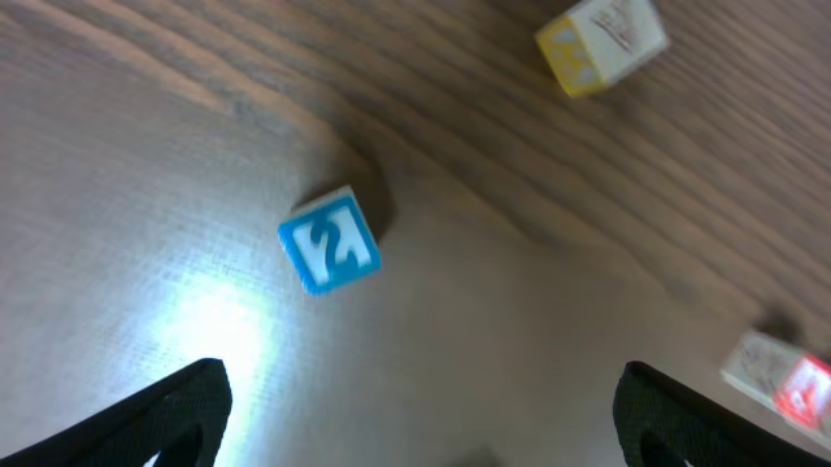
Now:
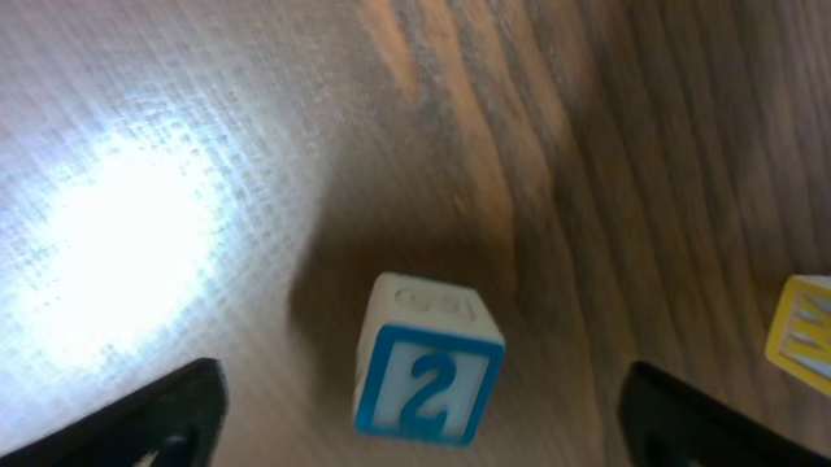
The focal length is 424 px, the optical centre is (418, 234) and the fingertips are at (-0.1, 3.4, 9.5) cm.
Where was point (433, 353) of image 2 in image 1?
[315, 224]
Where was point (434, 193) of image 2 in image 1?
[281, 154]
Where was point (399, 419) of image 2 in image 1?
[328, 273]
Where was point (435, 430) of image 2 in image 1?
[354, 266]
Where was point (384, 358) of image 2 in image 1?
[293, 245]
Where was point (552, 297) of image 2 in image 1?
[398, 157]
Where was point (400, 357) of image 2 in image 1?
[301, 239]
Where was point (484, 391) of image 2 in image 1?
[361, 225]
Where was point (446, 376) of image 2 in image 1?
[333, 231]
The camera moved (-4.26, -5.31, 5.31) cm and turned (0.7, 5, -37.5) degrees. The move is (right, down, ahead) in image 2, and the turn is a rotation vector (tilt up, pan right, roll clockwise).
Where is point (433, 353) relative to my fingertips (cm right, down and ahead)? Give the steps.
Match in image 1: (315, 224)
Lens distortion: small
Without the rotation = (315, 224) rotated by (-0.7, -5, 37.5) degrees = (304, 155)
Disparity in y = 155 - 353 = -198 px
Pixels from centre = 155 - 234 = -79 px
Depth = (focal length × move down - pixels from centre × move ahead) / disparity = (424 × (-5.31) - (-79) × 5.31) / (-198) = (-2251.44 - (-419.49)) / (-198) = -1831.95 / (-198) = 9.3 cm
Right of the camera = (x - centre x) × depth / focal length = (433 - 418) × 9.3 / 424 = 0.3 cm
Down from the camera = (y - centre y) × depth / focal length = (353 - 234) × 9.3 / 424 = 2.6 cm
From the fingertips = (right, down, depth) - fingertips = (0.3, 2.6, 9.3) - (-0.1, 3.4, 9.5) = (0.4, -0.8, -0.2) cm
Between the fingers? yes
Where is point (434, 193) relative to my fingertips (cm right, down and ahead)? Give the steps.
Match in image 1: (281, 154)
Lens distortion: small
Without the rotation = (281, 154) rotated by (-0.7, -5, 37.5) degrees = (320, 77)
Disparity in y = 77 - 193 = -116 px
Pixels from centre = 77 - 234 = -157 px
Depth = (focal length × move down - pixels from centre × move ahead) / disparity = (424 × (-5.31) - (-157) × 5.31) / (-116) = (-2251.44 - (-833.67)) / (-116) = -1417.77 / (-116) = 12.2 cm
Right of the camera = (x - centre x) × depth / focal length = (434 - 418) × 12.2 / 424 = 0.5 cm
Down from the camera = (y - centre y) × depth / focal length = (193 - 234) × 12.2 / 424 = -1.2 cm
From the fingertips = (right, down, depth) - fingertips = (0.5, -1.2, 12.2) - (-0.1, 3.4, 9.5) = (0.6, -4.6, 2.7) cm
Between the fingers? no
